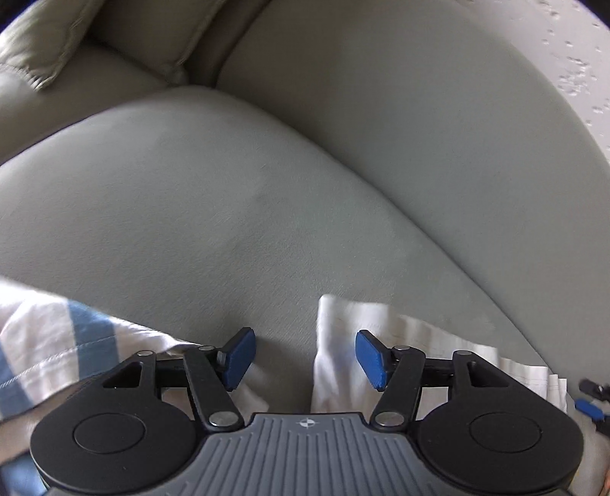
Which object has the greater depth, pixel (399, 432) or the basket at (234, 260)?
no basket visible
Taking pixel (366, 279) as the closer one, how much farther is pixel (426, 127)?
6.5 centimetres
